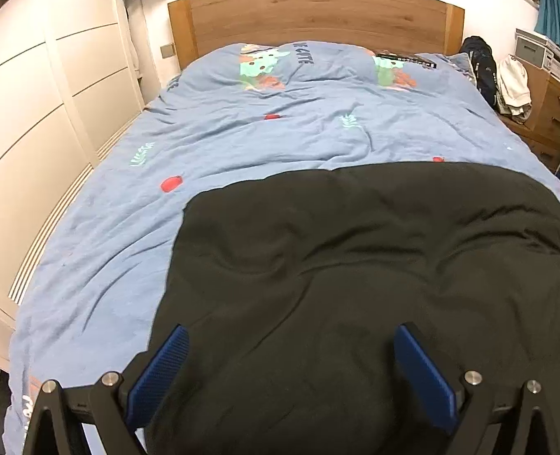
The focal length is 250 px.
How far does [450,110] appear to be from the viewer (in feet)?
2.150

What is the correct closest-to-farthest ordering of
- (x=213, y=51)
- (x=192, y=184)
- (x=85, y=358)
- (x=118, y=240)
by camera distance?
(x=85, y=358) < (x=118, y=240) < (x=192, y=184) < (x=213, y=51)

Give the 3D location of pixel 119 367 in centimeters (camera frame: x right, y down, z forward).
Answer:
(-19.5, 16.0, 22.1)

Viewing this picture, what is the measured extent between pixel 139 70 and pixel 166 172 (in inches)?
49.34

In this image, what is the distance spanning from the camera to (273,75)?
32.83 inches

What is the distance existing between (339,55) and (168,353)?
116.3cm

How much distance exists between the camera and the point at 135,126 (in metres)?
0.731

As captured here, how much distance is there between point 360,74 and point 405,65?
22.7 cm

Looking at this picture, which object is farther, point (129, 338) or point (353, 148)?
point (353, 148)

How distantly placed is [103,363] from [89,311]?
90 millimetres

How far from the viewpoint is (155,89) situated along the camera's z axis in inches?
50.13

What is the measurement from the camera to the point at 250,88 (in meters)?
0.803

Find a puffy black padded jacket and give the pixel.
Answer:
[377, 283]

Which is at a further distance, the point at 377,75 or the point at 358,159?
the point at 377,75

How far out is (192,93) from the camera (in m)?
0.847

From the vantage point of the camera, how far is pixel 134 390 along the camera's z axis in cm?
5.7

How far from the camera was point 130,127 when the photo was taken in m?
0.735

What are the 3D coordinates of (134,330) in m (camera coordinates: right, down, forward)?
(-0.182, 0.122, 0.255)
